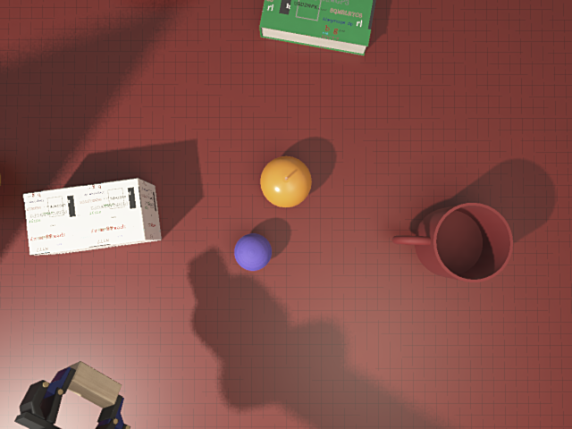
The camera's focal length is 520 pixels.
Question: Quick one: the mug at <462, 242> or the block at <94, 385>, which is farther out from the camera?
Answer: The mug.

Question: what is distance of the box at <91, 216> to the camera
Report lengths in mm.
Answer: 571 millimetres.

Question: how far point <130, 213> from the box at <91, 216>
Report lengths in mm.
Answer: 42 millimetres.

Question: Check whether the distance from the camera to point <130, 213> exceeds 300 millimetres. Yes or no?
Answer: Yes.

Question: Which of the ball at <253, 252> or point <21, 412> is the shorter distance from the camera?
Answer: Point <21, 412>.

